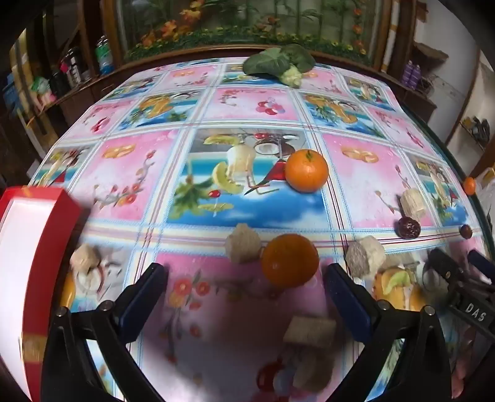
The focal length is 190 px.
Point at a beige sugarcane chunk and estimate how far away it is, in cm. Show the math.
Pixel: (243, 247)
Edge pixels: (231, 262), (255, 232)
Span in pixels = sqrt((255 - 231)^2 + (262 - 232)^2) = 38 px
Actual span: about 2.4 cm
Depth = focal length * actual span / span in pixels = 190 * 2.4 / 38 = 12.0 cm
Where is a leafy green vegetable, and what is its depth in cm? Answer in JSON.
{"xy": [278, 62], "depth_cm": 27.9}
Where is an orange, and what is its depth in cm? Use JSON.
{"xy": [289, 260], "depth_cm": 9.6}
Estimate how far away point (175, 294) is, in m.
0.10
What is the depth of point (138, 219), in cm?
13.5
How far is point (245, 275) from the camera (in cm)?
11.4
